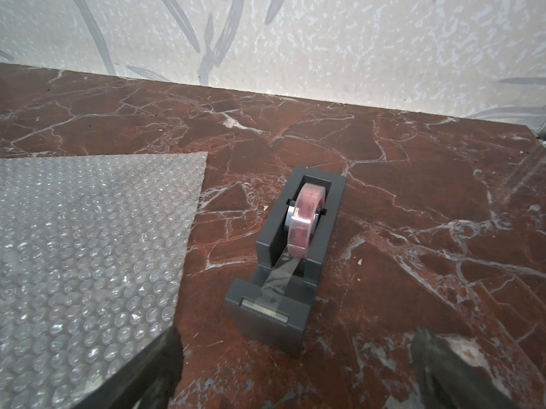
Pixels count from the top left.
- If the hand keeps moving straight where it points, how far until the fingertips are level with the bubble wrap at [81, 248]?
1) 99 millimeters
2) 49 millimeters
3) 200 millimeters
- 1) 99 millimeters
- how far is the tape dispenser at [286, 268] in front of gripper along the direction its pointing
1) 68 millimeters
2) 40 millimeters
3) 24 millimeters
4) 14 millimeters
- 2) 40 millimeters
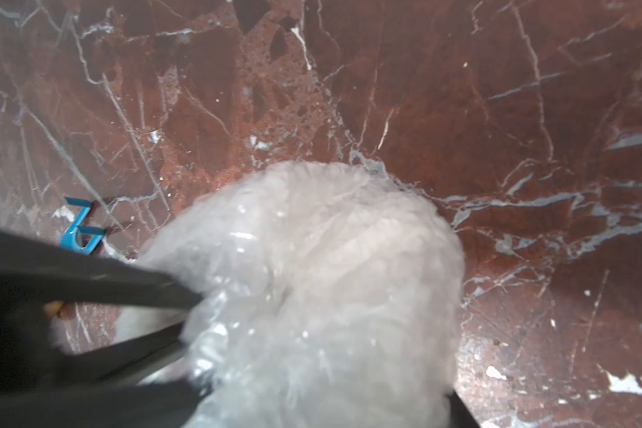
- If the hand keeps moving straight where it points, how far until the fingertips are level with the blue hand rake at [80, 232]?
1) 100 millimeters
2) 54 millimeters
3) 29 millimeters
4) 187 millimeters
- 4) 187 millimeters
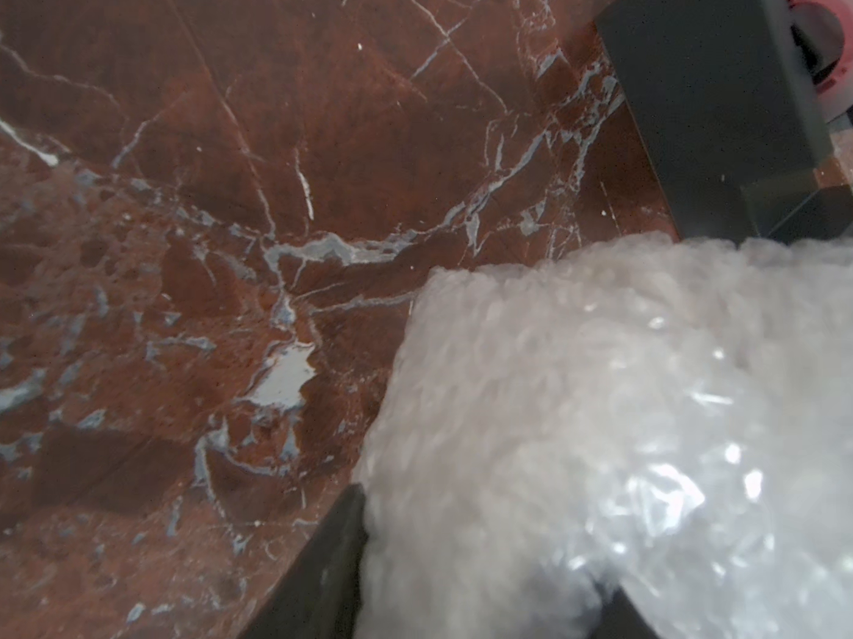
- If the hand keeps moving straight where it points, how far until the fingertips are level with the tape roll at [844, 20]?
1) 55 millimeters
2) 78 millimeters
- 2) 78 millimeters
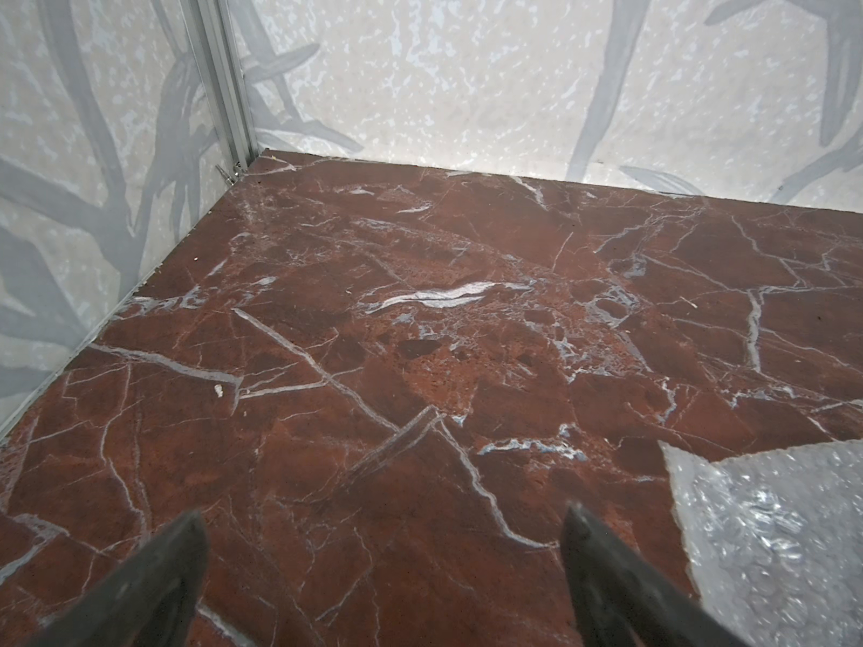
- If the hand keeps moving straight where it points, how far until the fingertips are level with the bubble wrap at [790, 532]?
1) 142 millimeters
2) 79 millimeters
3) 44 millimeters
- 3) 44 millimeters
